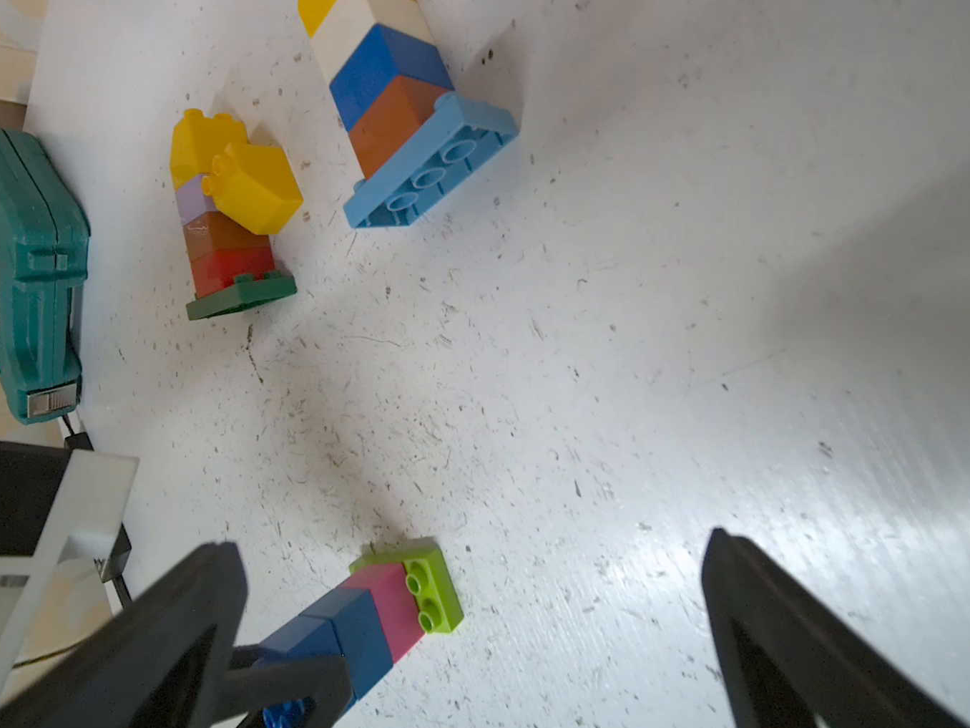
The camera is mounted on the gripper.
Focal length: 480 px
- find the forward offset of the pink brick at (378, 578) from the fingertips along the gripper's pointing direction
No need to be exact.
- 0.08 meters or so.
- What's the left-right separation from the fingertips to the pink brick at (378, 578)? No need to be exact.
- About 0.04 meters left, I think.
